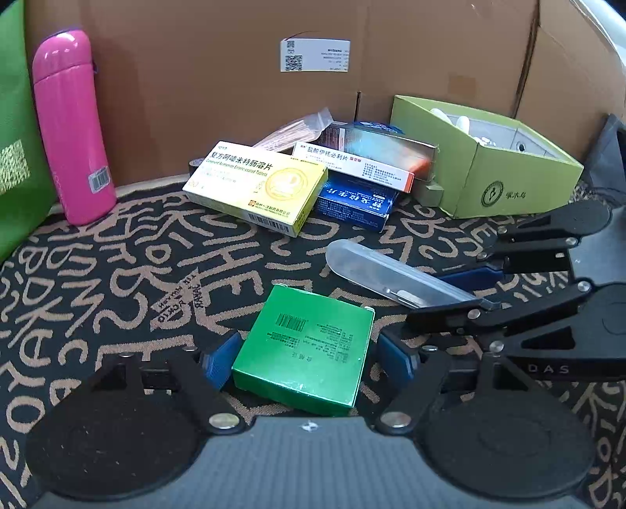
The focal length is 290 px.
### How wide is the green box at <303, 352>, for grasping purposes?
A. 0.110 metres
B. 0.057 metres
B. 0.057 metres

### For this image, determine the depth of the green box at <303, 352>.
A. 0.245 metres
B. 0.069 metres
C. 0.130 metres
C. 0.130 metres

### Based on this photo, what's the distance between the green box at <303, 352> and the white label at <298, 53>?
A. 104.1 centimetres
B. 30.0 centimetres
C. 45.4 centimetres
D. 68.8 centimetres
B. 30.0 centimetres

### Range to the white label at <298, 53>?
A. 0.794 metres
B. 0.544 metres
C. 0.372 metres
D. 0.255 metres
D. 0.255 metres

